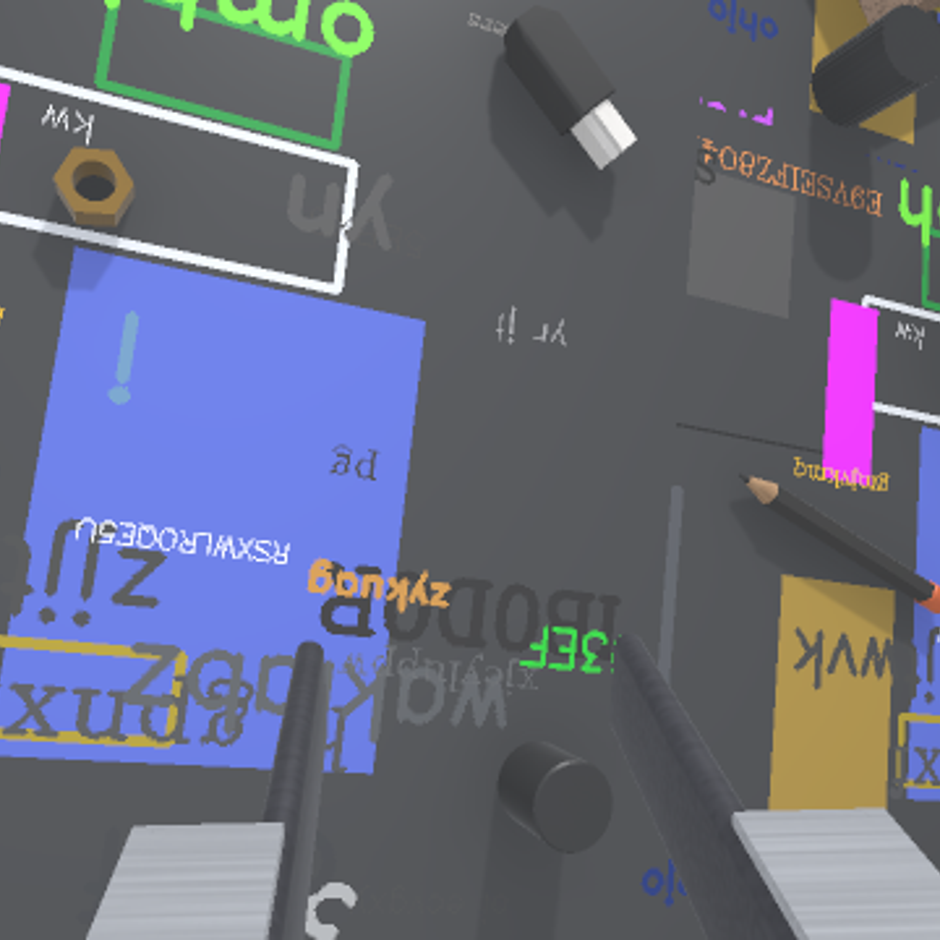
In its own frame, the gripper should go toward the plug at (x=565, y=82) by 4.0 centimetres to the right and 10.0 centimetres up.
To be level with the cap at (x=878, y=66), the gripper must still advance 18.1 centimetres.
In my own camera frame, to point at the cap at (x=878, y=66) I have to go up.
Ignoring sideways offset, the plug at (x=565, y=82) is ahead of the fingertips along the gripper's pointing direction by 15.7 centimetres.
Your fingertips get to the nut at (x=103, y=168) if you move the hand 8.1 centimetres to the left, 7.4 centimetres up and 11.6 centimetres forward.
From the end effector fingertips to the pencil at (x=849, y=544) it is 19.7 centimetres.
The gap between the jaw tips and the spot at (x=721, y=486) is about 17.1 centimetres.
